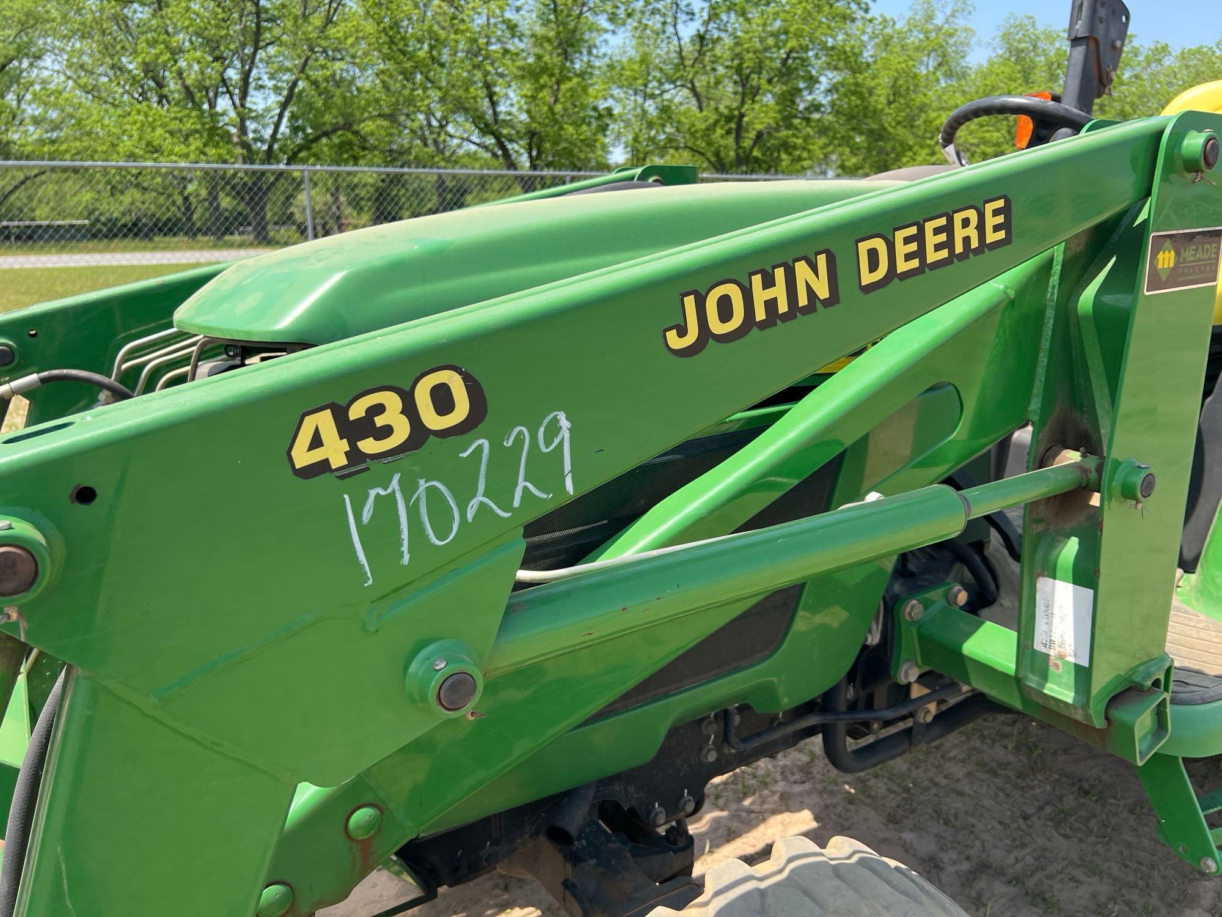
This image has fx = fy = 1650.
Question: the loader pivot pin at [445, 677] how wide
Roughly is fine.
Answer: 7 centimeters

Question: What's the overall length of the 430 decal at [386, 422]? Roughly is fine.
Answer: 20 centimeters

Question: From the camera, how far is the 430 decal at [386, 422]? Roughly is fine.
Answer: 160 centimeters

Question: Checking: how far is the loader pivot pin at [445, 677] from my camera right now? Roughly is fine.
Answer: 167 centimeters

